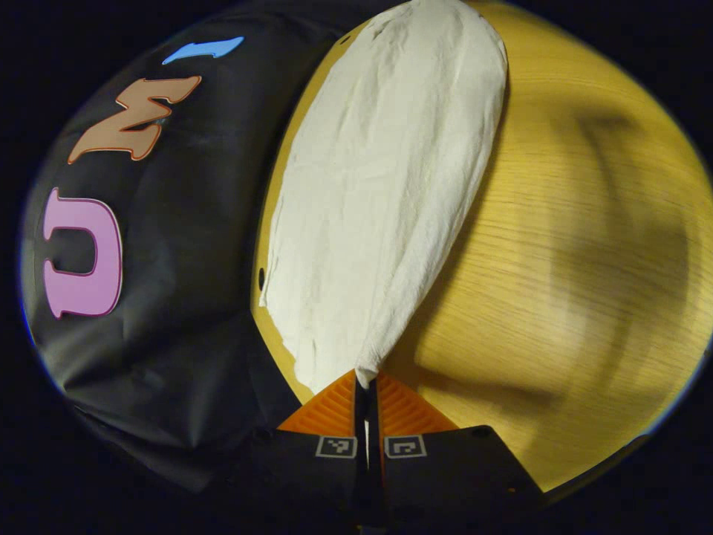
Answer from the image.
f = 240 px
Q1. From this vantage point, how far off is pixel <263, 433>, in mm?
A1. 62 mm

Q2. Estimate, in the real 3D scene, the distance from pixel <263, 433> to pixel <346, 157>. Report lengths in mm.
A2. 245 mm

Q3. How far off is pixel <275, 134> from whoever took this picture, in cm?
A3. 54.3 cm

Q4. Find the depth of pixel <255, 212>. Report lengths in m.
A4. 0.583 m

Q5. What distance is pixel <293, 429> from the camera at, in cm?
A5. 7.2 cm

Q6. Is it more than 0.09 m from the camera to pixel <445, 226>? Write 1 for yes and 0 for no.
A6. 1

